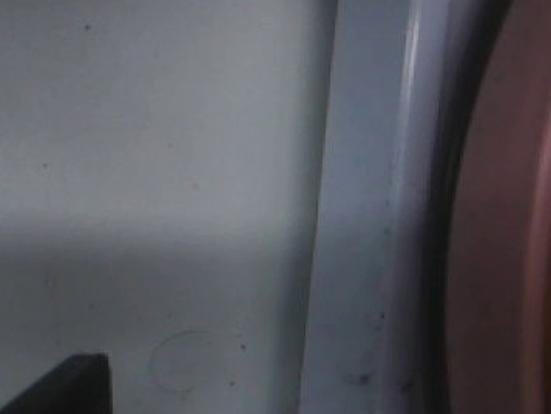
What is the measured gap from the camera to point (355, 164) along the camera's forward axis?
147 millimetres

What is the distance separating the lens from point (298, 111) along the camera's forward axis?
17.7cm

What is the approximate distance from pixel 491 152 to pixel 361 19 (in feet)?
0.17

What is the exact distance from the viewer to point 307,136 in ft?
0.58

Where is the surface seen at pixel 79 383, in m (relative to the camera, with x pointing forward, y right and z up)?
(0.105, -0.026, -0.024)

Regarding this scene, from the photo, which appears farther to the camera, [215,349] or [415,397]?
[215,349]

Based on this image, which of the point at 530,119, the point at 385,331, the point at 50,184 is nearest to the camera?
the point at 530,119

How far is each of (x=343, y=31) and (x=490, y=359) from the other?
78 mm

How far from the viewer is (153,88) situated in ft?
0.54

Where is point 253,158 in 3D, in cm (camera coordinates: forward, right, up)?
(17.4, -0.5, 1.1)

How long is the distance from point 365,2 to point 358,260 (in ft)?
0.17

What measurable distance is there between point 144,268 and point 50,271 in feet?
0.06

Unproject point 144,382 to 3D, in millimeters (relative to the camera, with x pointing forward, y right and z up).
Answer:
(166, -28, -37)

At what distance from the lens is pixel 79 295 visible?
160mm

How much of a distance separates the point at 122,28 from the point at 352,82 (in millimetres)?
49

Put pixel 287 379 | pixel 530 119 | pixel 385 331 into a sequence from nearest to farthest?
pixel 530 119
pixel 385 331
pixel 287 379

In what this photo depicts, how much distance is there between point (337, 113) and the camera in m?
0.16

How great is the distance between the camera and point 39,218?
15.6cm

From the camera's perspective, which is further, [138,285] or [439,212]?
[138,285]

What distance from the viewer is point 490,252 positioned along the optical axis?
0.11 m

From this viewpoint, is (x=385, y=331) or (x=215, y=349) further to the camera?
(x=215, y=349)

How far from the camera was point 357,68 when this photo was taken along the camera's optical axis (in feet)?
0.49

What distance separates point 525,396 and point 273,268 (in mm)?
85
